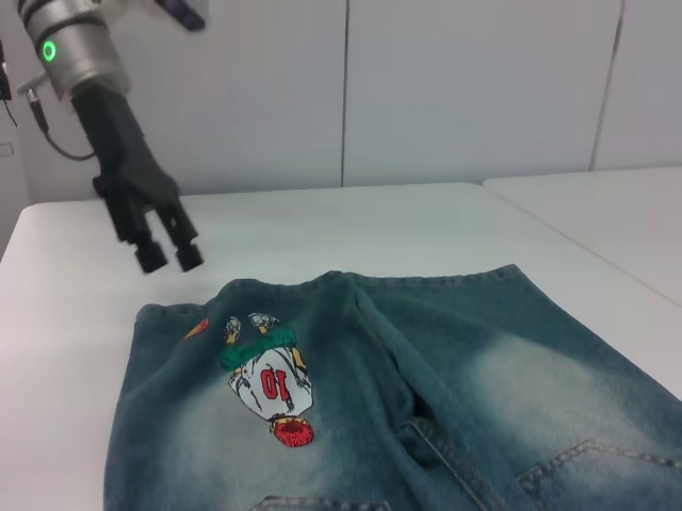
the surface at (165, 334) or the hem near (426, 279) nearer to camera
The surface at (165, 334)
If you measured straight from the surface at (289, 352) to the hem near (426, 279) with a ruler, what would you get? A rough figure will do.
Approximately 18 centimetres
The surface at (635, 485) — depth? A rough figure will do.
Approximately 38 centimetres
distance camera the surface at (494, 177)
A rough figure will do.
Approximately 95 centimetres
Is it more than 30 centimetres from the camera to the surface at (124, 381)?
Yes
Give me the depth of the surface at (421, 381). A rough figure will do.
Approximately 44 centimetres
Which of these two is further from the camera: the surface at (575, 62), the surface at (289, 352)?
The surface at (575, 62)
